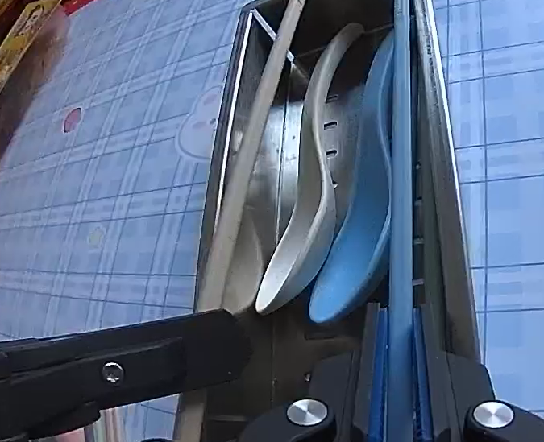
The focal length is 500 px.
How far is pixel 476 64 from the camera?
0.641 ft

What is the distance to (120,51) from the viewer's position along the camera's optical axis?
40.0 cm

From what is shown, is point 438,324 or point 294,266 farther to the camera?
point 294,266

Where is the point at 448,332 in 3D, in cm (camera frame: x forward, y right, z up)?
(12.2, 4.5, -3.0)

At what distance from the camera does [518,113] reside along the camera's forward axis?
175 millimetres

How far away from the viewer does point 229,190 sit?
0.624ft

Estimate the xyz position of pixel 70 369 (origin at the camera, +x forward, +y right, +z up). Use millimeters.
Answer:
(94, -43, -30)

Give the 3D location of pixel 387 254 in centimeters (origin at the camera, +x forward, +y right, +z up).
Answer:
(15.8, 3.7, -1.1)

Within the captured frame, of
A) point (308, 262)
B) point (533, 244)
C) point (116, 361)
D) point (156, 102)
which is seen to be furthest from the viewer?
point (156, 102)

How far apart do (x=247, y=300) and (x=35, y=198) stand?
277 millimetres

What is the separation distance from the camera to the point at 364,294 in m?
0.161

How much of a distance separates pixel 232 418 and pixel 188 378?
0.060 metres

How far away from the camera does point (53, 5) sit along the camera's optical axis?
0.470 m

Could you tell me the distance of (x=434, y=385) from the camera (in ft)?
0.283

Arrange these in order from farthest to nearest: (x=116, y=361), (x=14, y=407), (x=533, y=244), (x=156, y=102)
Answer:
(x=156, y=102)
(x=533, y=244)
(x=116, y=361)
(x=14, y=407)

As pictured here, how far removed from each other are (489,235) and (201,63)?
0.225 meters

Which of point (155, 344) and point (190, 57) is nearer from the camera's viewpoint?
point (155, 344)

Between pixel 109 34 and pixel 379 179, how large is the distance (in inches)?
14.46

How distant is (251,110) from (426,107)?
7.7cm

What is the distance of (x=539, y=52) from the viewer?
0.590 ft

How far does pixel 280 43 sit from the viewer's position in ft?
0.668

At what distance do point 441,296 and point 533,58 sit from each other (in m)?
0.123
